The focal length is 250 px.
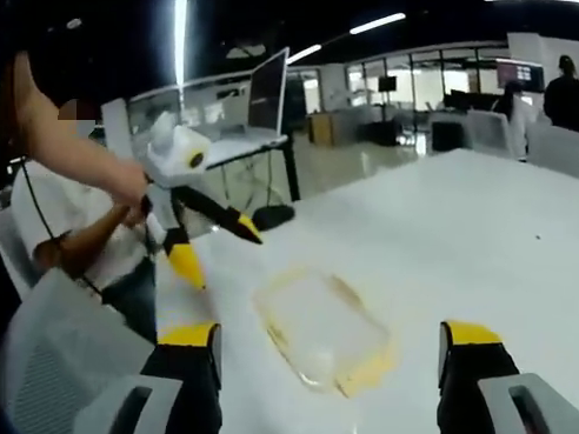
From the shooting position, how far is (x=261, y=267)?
0.397 metres

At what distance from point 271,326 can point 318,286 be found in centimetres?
9.0

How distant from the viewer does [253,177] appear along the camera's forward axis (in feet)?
3.546

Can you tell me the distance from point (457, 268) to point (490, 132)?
1.980 meters

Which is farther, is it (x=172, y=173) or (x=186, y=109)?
(x=186, y=109)

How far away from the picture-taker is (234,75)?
4.080 meters

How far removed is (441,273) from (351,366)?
18.9 cm

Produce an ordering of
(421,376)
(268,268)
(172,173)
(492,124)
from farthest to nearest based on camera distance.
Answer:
(492,124) → (268,268) → (172,173) → (421,376)

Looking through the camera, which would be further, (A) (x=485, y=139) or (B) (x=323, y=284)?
(A) (x=485, y=139)

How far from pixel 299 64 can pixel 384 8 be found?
2.234 meters

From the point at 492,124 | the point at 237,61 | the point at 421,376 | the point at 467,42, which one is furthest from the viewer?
the point at 237,61

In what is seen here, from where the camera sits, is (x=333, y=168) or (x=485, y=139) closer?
(x=485, y=139)

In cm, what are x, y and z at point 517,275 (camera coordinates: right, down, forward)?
(31.8, 9.1, 23.7)

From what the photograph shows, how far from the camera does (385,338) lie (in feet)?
0.761

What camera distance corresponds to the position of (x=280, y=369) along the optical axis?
224 mm

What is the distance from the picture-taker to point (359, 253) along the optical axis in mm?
383

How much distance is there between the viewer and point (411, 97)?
3.966 m

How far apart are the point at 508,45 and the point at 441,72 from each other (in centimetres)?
148.0

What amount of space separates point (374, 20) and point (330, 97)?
1918 millimetres

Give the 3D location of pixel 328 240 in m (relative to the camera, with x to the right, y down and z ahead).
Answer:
(0.069, 0.042, 0.436)

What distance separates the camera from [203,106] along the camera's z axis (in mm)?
4120

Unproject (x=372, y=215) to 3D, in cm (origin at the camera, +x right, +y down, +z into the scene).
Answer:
(17.0, -0.2, 49.4)

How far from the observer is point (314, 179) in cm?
302.4
